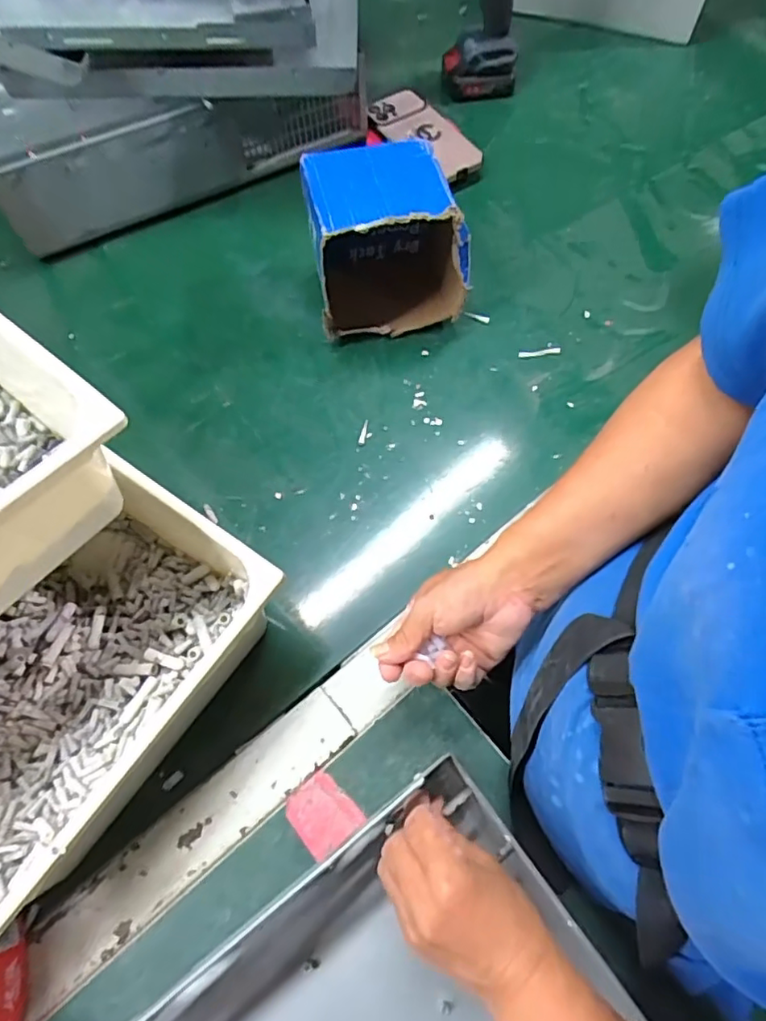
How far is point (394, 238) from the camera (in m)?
0.511
